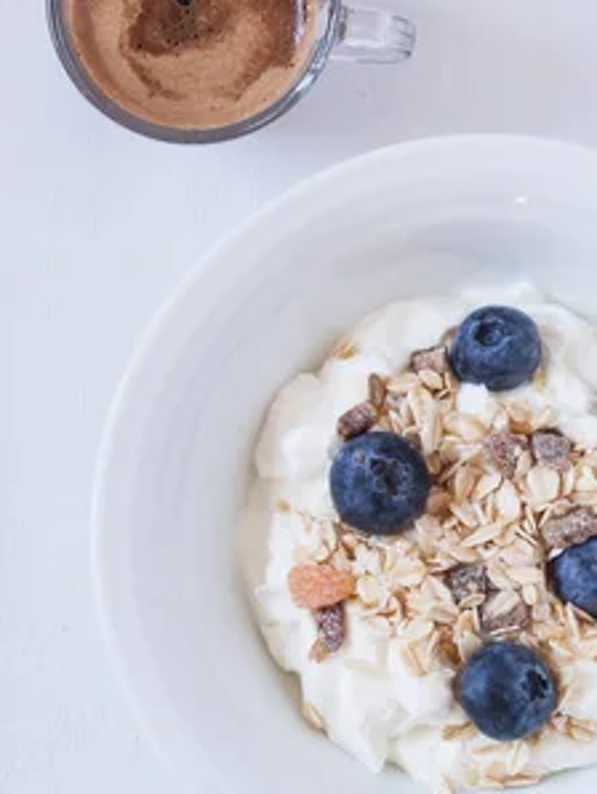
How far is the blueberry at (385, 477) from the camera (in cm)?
43.1
